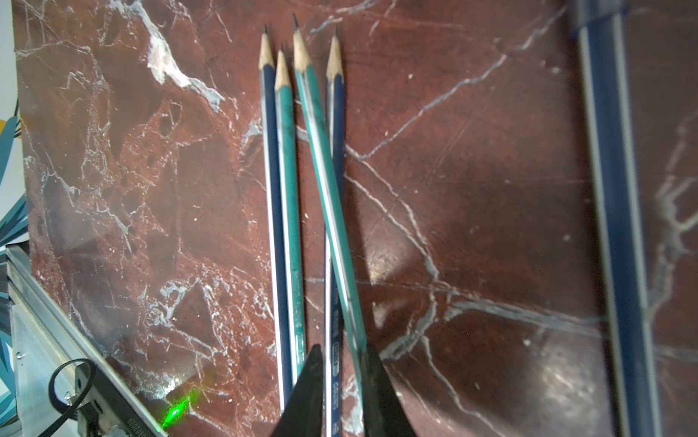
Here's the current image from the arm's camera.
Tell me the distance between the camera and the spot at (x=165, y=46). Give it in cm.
13.4 centimetres
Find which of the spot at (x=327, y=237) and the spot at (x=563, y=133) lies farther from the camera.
the spot at (x=327, y=237)
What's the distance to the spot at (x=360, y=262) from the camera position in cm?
10.4 centimetres
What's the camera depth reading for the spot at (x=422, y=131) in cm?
8.7 centimetres
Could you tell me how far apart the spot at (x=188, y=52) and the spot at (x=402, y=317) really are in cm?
16.0 centimetres
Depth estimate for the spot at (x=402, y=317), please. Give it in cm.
10.0 centimetres
